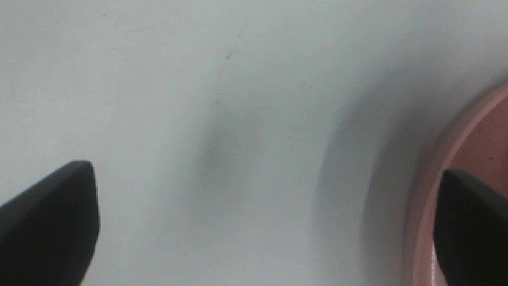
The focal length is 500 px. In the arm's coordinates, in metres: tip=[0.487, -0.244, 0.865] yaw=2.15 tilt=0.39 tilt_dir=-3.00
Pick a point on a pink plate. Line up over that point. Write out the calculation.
Pink plate: pixel (490, 142)
Going straight down, the gripper lands at: (226, 139)
Offset right in the image ≈ 0.120 m
Offset up in the image ≈ -0.002 m
Image right, in the arm's axes = (cos(yaw), sin(yaw)) = (cos(2.15), sin(2.15)) = (-0.547, 0.837)
Image up, in the arm's axes = (-sin(yaw), cos(yaw)) = (-0.837, -0.547)
Move = offset right · image right + offset up · image up = 0.120 · (-0.547, 0.837) + (-0.002) · (-0.837, -0.547) = (-0.064, 0.102) m
New position = tip + move = (0.487, -0.244) + (-0.064, 0.102) = (0.423, -0.142) m
Length of the move = √((-0.064)² + 0.102²) = 0.120 m
Lined up before moving (within 0.02 m)? 0.120 ≥ 0.02, so no
